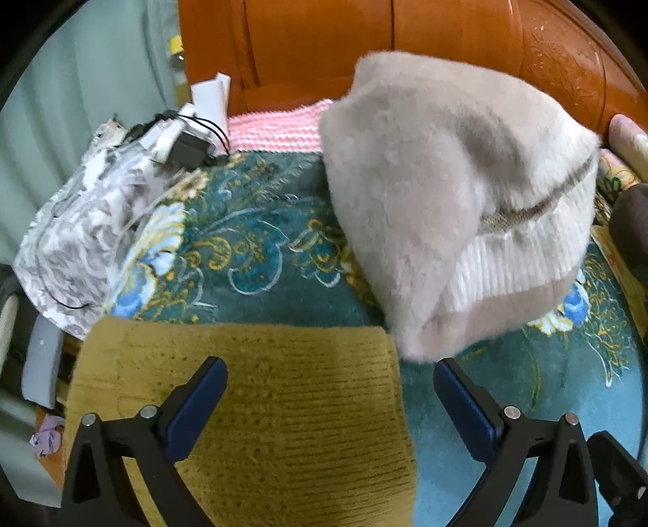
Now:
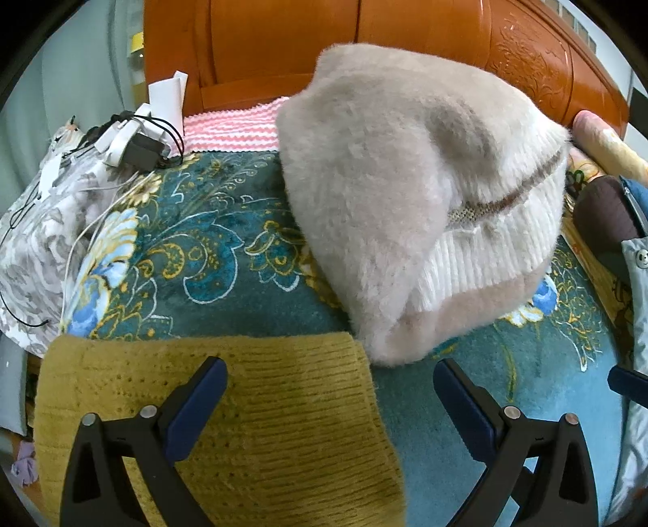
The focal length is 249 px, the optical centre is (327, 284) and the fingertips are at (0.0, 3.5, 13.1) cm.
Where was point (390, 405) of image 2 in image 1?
[416, 400]
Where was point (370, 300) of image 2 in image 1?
[403, 298]
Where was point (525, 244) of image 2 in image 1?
[555, 251]
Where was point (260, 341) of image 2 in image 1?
[299, 330]
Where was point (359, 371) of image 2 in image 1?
[388, 364]
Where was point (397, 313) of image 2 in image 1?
[428, 312]
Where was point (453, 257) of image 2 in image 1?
[485, 261]
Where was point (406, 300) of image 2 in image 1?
[438, 301]
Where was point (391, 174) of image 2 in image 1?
[424, 180]
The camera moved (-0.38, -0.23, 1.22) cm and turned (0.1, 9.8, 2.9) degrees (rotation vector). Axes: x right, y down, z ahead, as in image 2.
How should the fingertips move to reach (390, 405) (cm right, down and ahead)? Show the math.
Same point in image 1: (416, 400)
Lens distortion: too large to triangulate
Depth by eye ≈ 16.6 cm
Right of the camera ≈ 4.7 cm
Down from the camera ≈ 9.0 cm
From the fingertips = (right, down, depth) - fingertips = (4.7, 9.0, 16.6) - (0.0, 3.5, 13.1) = (4.7, 5.5, 3.5) cm
Between the fingers? no
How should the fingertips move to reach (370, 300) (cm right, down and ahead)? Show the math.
Same point in image 1: (403, 298)
Lens distortion: too large to triangulate
Depth by eye ≈ 14.5 cm
Right of the camera = (x - centre x) * depth / focal length = (370 - 327) * 14.5 / 249 = 2.5 cm
Down from the camera = (y - centre y) * depth / focal length = (300 - 284) * 14.5 / 249 = 0.9 cm
From the fingertips = (right, down, depth) - fingertips = (2.5, 0.9, 14.5) - (0.0, 3.5, 13.1) = (2.5, -2.6, 1.4) cm
Between the fingers? no
